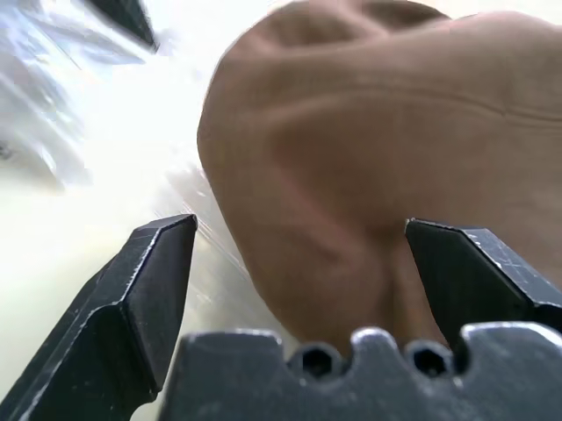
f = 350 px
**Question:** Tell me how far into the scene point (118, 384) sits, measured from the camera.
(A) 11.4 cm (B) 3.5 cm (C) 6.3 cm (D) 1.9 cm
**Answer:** C

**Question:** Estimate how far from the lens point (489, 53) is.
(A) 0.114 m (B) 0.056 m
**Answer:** A

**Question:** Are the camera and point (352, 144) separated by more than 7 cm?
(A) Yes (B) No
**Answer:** A

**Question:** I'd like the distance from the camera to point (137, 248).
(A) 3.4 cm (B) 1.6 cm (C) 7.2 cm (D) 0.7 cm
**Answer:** C

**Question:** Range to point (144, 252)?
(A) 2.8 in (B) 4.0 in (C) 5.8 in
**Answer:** A

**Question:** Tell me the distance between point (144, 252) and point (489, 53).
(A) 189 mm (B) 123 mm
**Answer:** B

